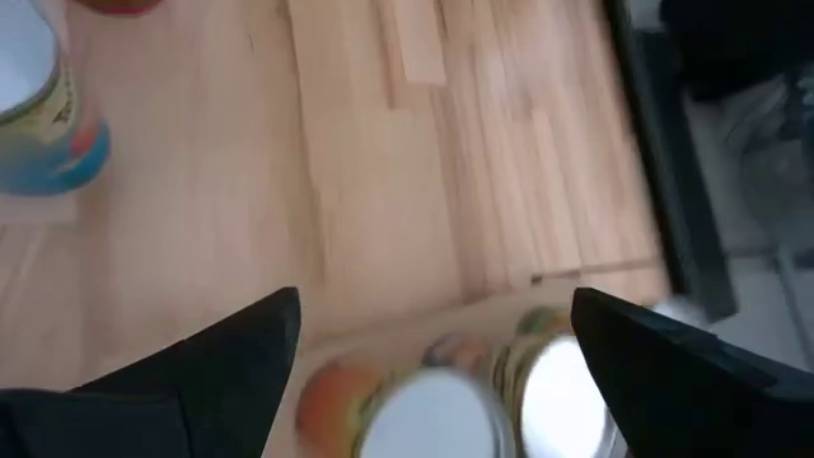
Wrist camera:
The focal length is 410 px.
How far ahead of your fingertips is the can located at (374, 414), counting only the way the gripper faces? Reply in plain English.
Counting only the direction the gripper points, the can located at (374, 414) is ahead of the jaw tips by 2.9 centimeters.
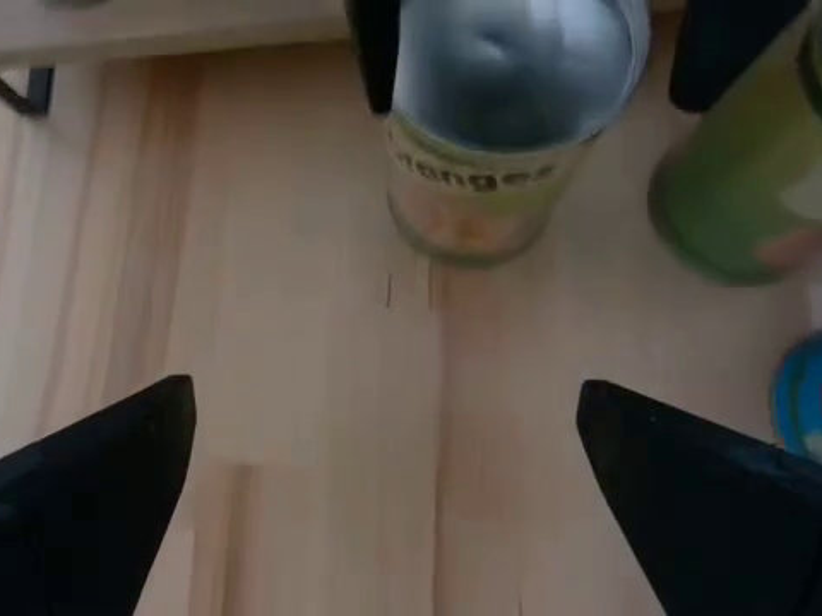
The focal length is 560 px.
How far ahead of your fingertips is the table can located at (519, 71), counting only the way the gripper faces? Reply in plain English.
Counting only the direction the gripper points, the table can located at (519, 71) is ahead of the jaw tips by 4.6 centimeters.
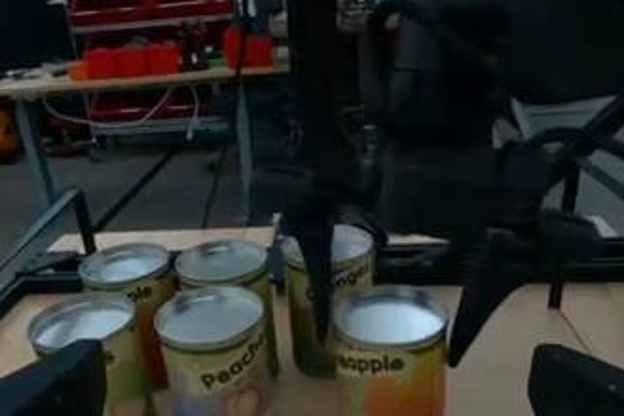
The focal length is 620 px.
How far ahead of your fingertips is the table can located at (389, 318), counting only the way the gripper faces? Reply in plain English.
Counting only the direction the gripper points, the table can located at (389, 318) is ahead of the jaw tips by 22.7 centimeters.
